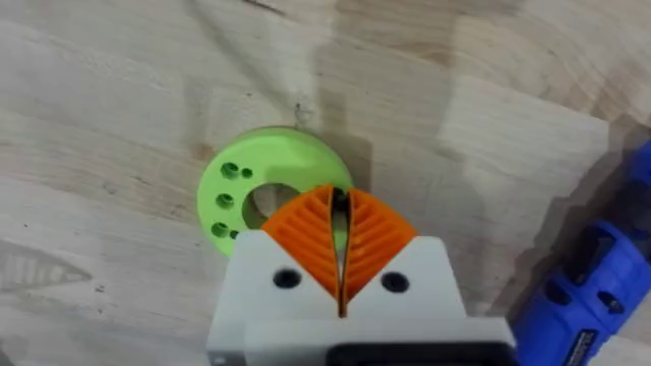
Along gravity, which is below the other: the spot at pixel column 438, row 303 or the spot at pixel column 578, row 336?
The spot at pixel column 578, row 336
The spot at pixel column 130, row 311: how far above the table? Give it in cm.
Roughly 0.0 centimeters
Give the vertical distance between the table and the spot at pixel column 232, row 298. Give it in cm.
Roughly 12.8 centimeters
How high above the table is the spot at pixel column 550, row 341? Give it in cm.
Roughly 3.7 centimeters
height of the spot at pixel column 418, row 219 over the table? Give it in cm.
Roughly 0.0 centimeters
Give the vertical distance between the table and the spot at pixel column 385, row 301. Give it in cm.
Roughly 12.7 centimeters
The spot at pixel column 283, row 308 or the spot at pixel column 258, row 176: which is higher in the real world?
The spot at pixel column 283, row 308
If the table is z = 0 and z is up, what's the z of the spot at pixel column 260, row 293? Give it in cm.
Roughly 12.5 centimeters
